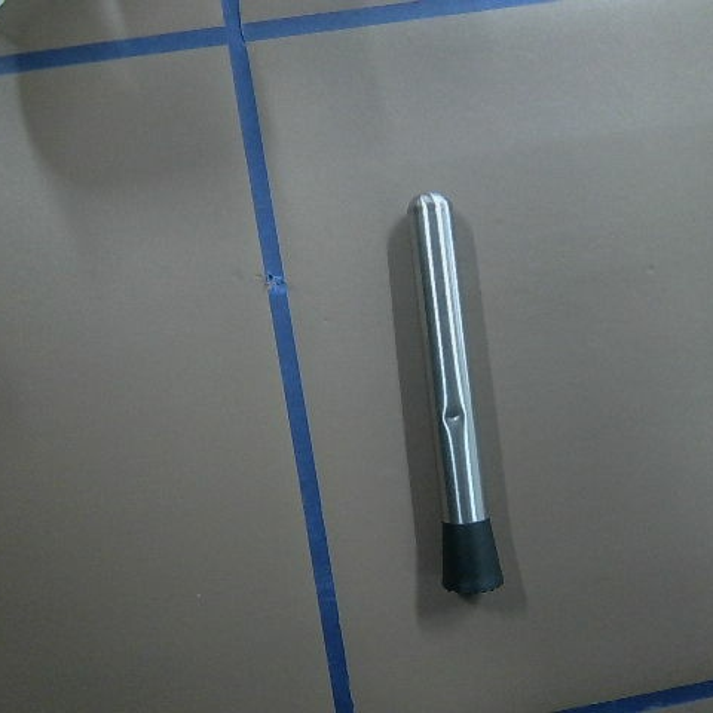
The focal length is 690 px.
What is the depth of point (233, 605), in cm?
36.8
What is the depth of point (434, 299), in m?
0.360
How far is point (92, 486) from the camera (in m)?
0.363
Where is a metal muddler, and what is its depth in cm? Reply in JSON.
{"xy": [470, 553], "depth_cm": 35.5}
